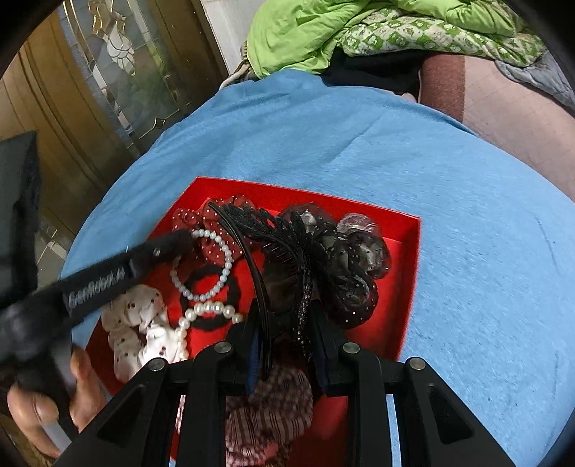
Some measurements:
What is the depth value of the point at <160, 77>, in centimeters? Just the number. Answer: 57.4
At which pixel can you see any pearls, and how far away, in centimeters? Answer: <215, 266>, 18.5 cm
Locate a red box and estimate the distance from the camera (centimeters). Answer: <406, 258>, 15.6 cm
